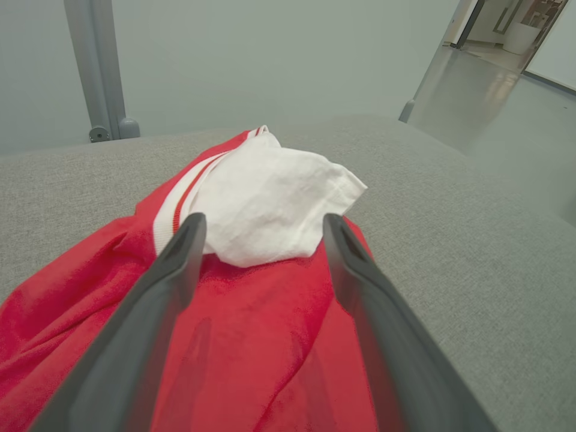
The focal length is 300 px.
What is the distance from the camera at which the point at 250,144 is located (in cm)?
18.7

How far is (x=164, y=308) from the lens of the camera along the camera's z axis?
7.0cm

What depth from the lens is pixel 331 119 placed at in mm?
509

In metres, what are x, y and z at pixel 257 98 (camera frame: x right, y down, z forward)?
(-0.079, -0.306, 0.743)

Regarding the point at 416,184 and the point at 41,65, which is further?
the point at 41,65

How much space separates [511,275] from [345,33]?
2.307ft

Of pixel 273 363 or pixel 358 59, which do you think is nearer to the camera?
pixel 273 363

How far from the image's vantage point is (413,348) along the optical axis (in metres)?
0.065

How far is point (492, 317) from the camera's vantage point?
255 mm

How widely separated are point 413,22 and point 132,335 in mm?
1068

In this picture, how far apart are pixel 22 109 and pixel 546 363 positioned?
776 mm

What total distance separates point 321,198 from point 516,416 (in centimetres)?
19.5

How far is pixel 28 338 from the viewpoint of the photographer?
13.7 centimetres

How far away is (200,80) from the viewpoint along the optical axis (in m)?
0.627

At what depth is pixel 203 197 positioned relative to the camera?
154 millimetres

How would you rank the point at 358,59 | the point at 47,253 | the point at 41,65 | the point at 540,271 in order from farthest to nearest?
the point at 358,59, the point at 41,65, the point at 540,271, the point at 47,253

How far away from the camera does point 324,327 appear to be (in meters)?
0.150

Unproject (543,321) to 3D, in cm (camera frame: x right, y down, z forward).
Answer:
(22.2, 9.2, 27.2)

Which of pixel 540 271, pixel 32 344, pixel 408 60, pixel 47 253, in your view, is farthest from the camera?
pixel 408 60

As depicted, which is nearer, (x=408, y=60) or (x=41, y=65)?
(x=41, y=65)

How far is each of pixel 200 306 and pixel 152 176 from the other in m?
0.179

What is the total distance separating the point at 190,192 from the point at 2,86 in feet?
1.786

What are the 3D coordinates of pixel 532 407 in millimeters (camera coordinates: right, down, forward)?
(169, 133, 214)
